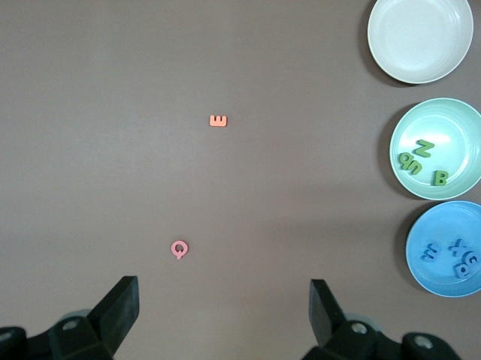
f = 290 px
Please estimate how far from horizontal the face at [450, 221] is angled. 4°.
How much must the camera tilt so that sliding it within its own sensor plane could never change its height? 4°.
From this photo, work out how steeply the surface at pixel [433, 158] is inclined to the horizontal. 1°.
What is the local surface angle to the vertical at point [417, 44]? 90°.
